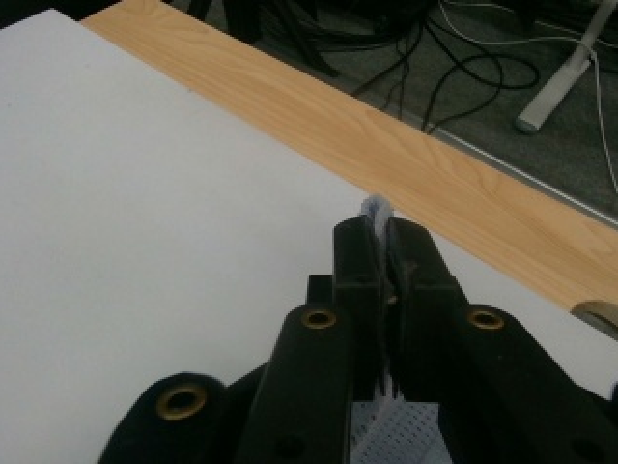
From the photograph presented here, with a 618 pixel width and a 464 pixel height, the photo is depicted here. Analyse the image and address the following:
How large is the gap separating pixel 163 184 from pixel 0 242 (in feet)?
0.335

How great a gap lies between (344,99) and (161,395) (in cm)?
35.2

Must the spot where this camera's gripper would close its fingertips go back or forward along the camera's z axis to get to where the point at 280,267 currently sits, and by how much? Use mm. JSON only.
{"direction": "forward", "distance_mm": 147}

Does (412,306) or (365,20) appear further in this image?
(365,20)

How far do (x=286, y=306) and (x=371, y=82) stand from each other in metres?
1.269

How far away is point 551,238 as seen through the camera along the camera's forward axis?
0.950 feet

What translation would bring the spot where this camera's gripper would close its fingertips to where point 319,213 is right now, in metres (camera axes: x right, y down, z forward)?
(-0.008, -0.019, 0.169)

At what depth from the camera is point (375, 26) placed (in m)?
1.506

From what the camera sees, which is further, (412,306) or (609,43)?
(609,43)

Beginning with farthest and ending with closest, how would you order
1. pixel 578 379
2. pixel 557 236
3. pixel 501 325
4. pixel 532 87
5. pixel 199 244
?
pixel 532 87
pixel 557 236
pixel 199 244
pixel 578 379
pixel 501 325

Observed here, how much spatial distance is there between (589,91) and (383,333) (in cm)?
163.7

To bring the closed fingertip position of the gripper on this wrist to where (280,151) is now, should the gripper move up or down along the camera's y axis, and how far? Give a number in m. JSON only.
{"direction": "up", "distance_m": 0.066}

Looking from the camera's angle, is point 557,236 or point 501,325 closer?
point 501,325

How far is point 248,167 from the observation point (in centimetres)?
30.5

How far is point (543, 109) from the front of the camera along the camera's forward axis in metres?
1.244

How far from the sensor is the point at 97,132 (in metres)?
0.327

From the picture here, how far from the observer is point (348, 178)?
12.74 inches

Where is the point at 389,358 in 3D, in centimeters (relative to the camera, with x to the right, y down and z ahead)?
(1.6, 2.5, 8.3)

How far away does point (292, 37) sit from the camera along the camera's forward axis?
131.9 centimetres

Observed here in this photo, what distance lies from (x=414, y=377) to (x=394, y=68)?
1.479 m

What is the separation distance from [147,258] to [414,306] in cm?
22.2

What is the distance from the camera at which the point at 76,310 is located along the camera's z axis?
9.68 inches

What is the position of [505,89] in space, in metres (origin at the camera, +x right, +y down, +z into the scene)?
(0.649, -0.470, 1.345)

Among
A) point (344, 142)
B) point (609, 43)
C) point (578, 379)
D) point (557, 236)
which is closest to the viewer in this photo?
point (578, 379)

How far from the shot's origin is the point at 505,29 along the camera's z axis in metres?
1.543

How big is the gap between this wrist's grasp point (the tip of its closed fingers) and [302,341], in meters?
0.049

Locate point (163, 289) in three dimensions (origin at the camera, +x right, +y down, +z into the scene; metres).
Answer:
(-0.085, 0.033, 0.252)
